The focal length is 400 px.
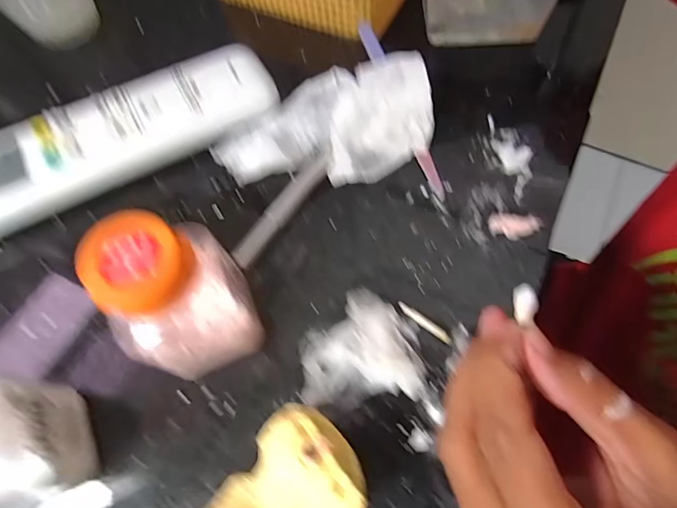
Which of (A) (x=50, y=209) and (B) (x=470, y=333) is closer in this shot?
(B) (x=470, y=333)

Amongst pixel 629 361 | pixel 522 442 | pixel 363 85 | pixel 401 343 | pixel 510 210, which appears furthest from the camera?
pixel 629 361

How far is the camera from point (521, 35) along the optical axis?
287mm

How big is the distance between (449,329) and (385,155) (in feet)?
0.330

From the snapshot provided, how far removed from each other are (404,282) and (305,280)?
48mm

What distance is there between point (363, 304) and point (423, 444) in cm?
6.5

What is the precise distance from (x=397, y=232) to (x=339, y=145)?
0.058 metres

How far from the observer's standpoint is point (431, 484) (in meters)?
0.158

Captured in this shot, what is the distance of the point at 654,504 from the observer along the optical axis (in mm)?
118

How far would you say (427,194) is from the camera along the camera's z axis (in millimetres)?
215

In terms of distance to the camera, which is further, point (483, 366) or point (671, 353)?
point (671, 353)

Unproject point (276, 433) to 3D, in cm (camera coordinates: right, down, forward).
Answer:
(-2.2, 6.6, 15.1)

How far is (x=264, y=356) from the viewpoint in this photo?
185 mm

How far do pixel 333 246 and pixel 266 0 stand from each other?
0.197 m

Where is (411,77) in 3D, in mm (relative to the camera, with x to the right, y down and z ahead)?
(42, -100, 224)

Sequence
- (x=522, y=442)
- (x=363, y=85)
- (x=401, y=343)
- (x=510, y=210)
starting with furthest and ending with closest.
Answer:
(x=363, y=85), (x=510, y=210), (x=401, y=343), (x=522, y=442)

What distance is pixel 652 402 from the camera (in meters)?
0.245

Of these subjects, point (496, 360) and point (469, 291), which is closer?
point (496, 360)

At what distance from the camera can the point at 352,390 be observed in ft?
0.574

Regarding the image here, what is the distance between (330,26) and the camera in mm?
281

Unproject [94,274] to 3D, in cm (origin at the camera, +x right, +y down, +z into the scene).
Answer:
(-7.2, 0.6, 12.6)

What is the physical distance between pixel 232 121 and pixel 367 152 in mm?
78

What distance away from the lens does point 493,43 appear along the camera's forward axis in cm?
29.3
